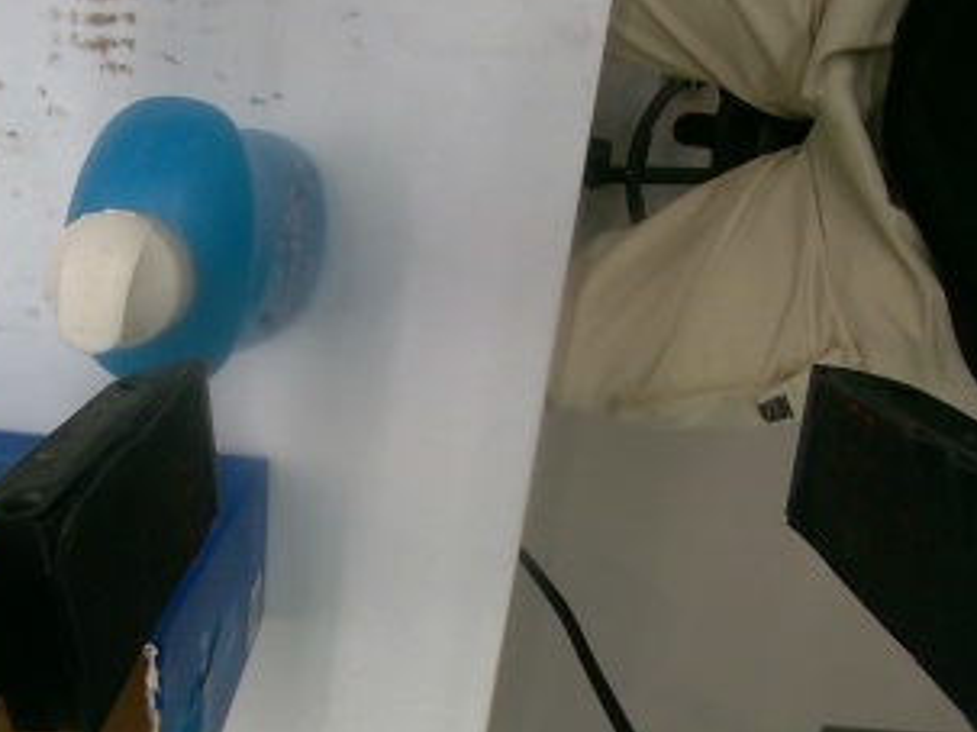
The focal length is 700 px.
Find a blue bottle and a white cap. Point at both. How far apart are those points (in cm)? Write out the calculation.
Blue bottle: pixel (188, 259), depth: about 17.5 cm
White cap: pixel (120, 278), depth: about 15.9 cm
Gap across the image: about 1.2 cm
Depth gap = 17.5 - 15.9 = 1.6 cm
Straight-line distance = sqrt(gap across the image^2 + depth gap^2) = sqrt(1.2^2 + 1.6^2) = 2.0 cm
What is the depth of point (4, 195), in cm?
33.6
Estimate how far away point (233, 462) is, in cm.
35.6
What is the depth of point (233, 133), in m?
0.199
